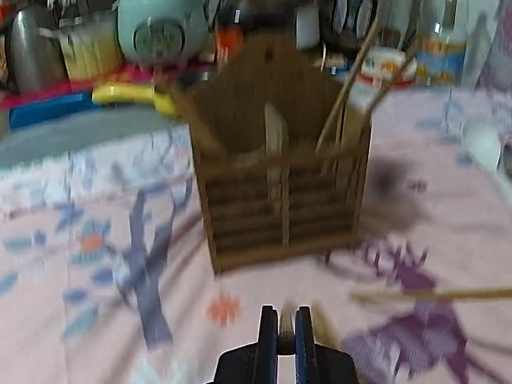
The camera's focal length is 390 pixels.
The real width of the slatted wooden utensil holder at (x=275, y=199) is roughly 14.3 cm.
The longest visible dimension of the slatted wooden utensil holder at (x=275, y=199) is 20.2 cm.
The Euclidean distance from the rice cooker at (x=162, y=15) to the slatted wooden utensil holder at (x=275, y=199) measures 65.3 cm.
